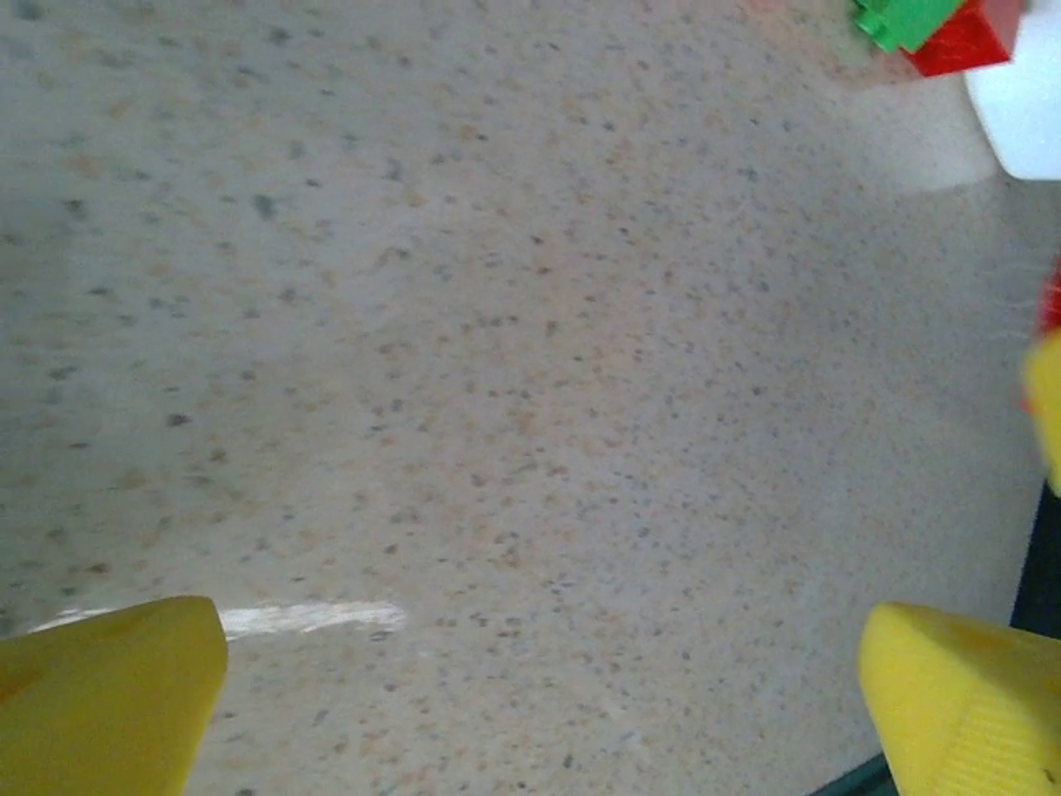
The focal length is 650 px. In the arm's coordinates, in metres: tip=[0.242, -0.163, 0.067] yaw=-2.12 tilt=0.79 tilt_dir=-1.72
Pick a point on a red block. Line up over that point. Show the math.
Red block: pixel (978, 37)
Going straight down, the gripper lands at: (354, 523)
Offset right in the image ≈ 0.247 m
Offset up in the image ≈ 0.137 m
Image right, in the arm's axes = (cos(yaw), sin(yaw)) = (cos(-2.12), sin(-2.12)) = (-0.522, -0.853)
Image up, in the arm's axes = (-sin(yaw), cos(yaw)) = (0.853, -0.522)
Move = offset right × image right + offset up × image up = 0.247 × (-0.522, -0.853) + 0.137 × (0.853, -0.522) = (-0.012, -0.282) m
Target = tip + move = (0.242, -0.163) + (-0.012, -0.282) = (0.230, -0.445) m
Length of the move = √((-0.012)² + (-0.282)²) = 0.282 m
Lined up to begin with (within 0.02 m)? 0.282 ≥ 0.02, so no
